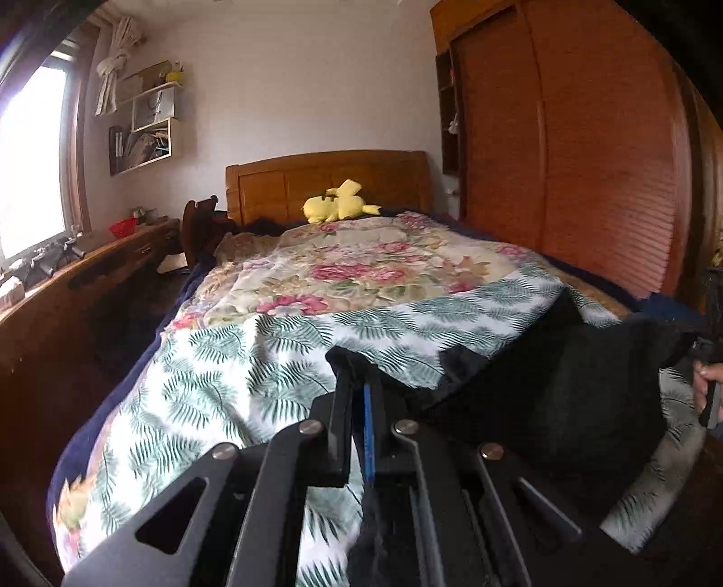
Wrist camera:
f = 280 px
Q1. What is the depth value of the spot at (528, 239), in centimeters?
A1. 119 cm

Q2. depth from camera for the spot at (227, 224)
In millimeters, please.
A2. 1523 mm

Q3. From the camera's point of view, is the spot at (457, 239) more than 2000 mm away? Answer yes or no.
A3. no

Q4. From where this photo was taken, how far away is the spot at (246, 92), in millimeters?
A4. 1457 mm

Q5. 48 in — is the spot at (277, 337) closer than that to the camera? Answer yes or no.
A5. yes

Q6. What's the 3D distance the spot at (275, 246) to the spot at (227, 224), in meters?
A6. 0.40 m

